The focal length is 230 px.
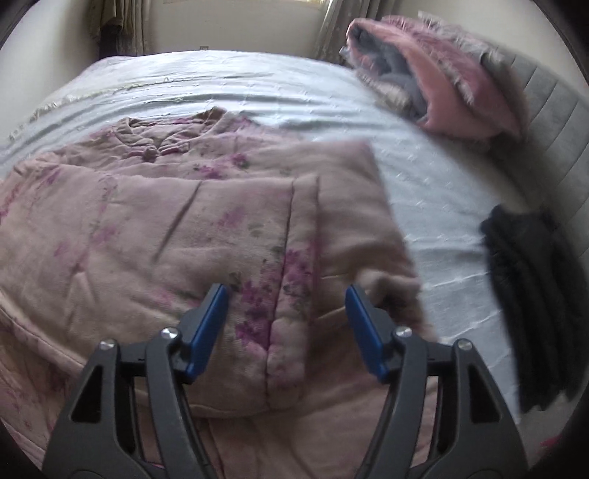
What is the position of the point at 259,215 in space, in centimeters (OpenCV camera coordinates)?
(-1.7, -1.2, 14.7)

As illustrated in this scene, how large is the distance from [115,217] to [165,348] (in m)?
0.124

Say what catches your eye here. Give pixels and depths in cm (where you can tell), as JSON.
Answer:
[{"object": "bed", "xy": [423, 177], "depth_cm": 37.9}, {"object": "black garment", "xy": [534, 306]}, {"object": "headboard", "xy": [541, 96]}]

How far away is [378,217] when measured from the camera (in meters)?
0.166

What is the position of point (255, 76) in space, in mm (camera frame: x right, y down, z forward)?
(-93, -478, 564)

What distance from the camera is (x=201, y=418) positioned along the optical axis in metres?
0.091

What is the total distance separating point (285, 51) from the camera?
1.602 m

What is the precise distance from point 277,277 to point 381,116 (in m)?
0.614

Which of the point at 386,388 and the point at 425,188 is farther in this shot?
the point at 425,188

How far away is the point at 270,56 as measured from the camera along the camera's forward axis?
0.854m

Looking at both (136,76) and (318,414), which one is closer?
(318,414)

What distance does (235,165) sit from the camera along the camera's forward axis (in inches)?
7.59

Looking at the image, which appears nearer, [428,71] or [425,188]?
[425,188]

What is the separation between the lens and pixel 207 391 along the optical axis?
0.304ft

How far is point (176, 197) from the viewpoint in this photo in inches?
5.81

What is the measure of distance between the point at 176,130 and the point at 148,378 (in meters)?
0.324

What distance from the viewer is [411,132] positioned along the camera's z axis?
530 mm
